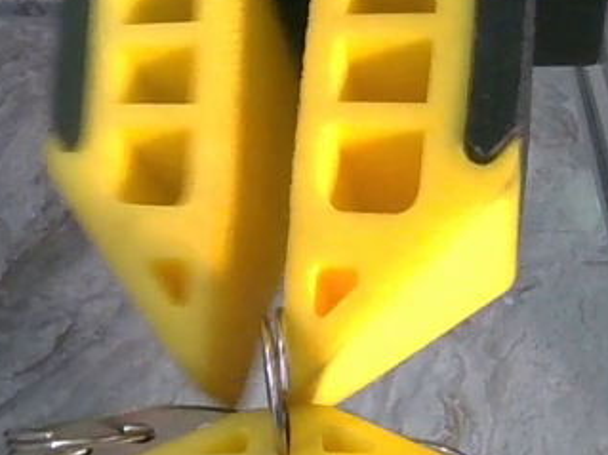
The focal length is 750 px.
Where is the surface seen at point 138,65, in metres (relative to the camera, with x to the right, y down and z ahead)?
(-0.022, -0.022, 0.098)

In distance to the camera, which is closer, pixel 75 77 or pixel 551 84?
pixel 75 77

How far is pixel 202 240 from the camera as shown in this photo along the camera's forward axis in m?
0.09

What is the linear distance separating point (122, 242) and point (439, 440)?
0.834 feet

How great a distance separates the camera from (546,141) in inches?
18.93

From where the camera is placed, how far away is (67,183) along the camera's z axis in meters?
0.10

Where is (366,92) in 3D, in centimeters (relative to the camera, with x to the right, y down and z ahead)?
(0.8, -1.7, 9.3)

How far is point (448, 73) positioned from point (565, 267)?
0.33 meters

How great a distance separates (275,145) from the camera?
110mm

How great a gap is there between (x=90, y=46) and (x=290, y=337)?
4.7 cm

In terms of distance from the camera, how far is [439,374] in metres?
0.34

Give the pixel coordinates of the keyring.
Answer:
[279, 351]

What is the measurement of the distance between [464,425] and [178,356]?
0.841 feet

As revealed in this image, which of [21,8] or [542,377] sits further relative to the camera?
[21,8]

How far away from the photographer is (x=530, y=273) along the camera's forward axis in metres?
0.39

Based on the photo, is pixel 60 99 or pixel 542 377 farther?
pixel 542 377

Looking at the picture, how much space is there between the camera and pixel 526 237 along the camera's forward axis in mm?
414

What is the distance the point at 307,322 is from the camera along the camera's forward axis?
8.7 cm
